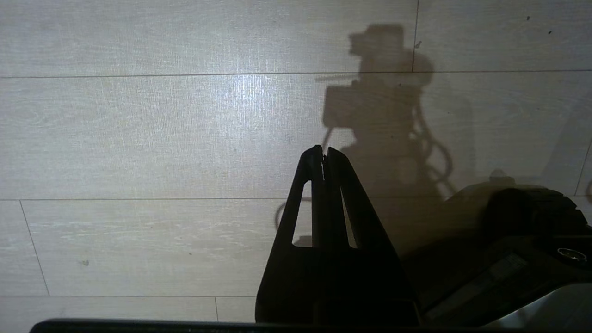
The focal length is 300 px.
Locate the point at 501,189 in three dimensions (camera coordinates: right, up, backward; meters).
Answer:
(0.329, -0.035, -0.483)

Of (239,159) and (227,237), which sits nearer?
(239,159)

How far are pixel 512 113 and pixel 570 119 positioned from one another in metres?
0.09

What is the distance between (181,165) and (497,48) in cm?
49.8

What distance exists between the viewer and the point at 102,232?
1.689 ft

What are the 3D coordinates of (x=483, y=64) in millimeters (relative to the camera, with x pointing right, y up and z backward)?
(266, 147, -428)

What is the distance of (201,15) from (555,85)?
515mm

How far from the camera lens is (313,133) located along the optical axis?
460 millimetres

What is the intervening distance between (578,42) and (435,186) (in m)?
0.27

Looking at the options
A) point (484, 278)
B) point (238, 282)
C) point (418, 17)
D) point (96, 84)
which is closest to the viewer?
point (484, 278)

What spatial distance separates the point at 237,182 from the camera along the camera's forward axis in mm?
483

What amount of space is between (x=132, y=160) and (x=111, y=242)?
6.37 inches

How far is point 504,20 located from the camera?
411 mm

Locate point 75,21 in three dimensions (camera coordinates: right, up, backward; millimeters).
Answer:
(-310, 204, -417)

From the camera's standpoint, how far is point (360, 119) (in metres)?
0.45

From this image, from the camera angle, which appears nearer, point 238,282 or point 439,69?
point 439,69

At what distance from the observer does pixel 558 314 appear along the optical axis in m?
0.26

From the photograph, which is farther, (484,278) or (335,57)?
(335,57)

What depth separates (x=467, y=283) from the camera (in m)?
0.31

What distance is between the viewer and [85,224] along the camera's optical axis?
0.51 m

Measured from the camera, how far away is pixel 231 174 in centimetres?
47.9

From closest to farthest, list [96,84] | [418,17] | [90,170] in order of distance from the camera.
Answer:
[418,17] < [96,84] < [90,170]

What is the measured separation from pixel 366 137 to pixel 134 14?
373mm
